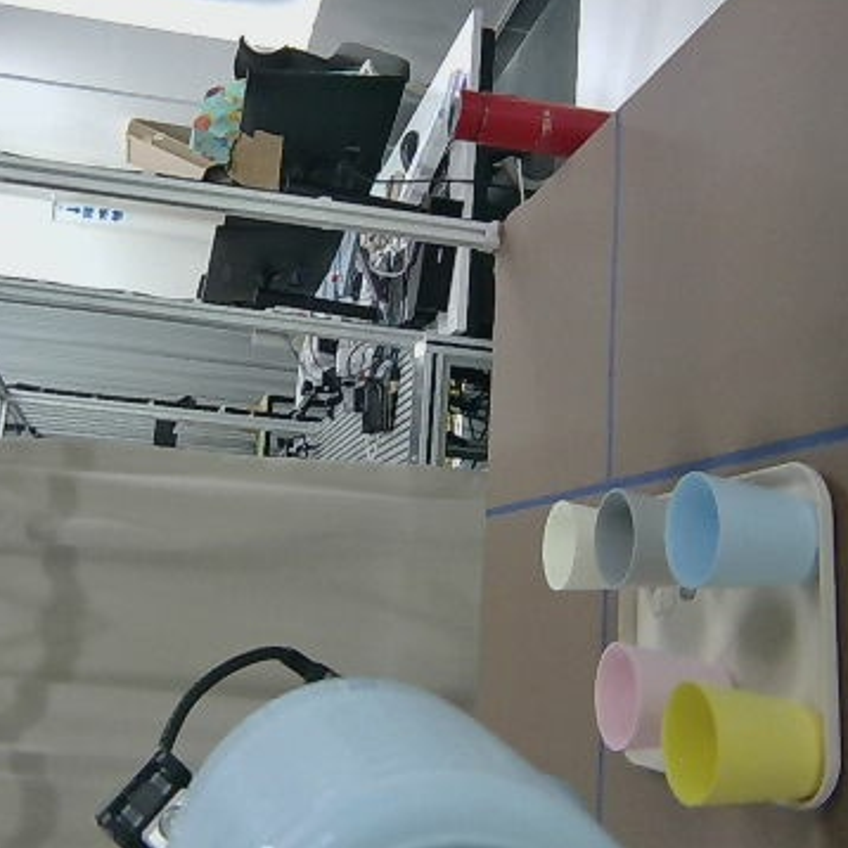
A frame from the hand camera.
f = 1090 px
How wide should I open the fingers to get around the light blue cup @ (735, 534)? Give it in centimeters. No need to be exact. Approx. 7 cm
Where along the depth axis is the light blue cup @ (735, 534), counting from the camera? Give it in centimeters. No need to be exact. Approx. 69 cm
